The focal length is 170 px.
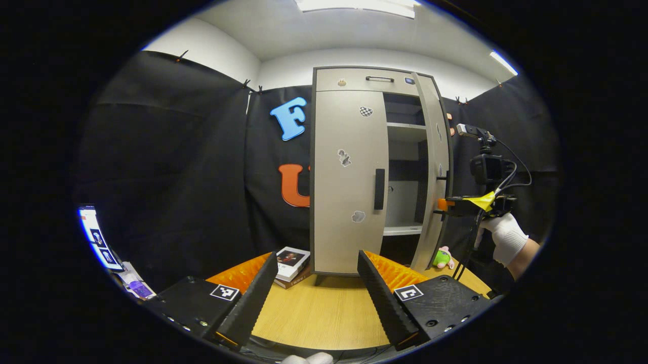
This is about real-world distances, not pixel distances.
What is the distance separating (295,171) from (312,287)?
0.807 metres

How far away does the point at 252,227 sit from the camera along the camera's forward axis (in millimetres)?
1146

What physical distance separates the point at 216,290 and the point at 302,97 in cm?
125.6

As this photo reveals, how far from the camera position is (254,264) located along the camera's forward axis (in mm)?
114

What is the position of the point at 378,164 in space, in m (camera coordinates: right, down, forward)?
(0.192, -0.077, 0.516)

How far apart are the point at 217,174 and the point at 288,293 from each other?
0.830 m

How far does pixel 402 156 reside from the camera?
0.793 meters

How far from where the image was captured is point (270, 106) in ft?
3.509

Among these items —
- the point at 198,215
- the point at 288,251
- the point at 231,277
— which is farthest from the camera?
the point at 288,251

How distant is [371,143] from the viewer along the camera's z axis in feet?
1.683

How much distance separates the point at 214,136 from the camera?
2.500ft

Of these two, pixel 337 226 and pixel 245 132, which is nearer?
pixel 337 226

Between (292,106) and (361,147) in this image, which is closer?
(361,147)

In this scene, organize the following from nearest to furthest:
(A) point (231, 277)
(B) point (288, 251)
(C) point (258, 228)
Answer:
(A) point (231, 277) < (B) point (288, 251) < (C) point (258, 228)

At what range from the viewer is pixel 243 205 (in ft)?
3.451

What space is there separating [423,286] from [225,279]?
13.1cm

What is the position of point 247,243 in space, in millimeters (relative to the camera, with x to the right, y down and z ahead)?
(-562, 515, 1076)

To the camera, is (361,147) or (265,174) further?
(265,174)

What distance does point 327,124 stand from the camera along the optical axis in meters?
0.525

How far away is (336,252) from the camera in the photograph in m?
0.576

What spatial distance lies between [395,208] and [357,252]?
40.3cm

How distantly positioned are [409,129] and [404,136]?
131 millimetres

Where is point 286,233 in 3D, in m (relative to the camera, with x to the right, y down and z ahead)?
(-0.252, 0.403, 1.103)
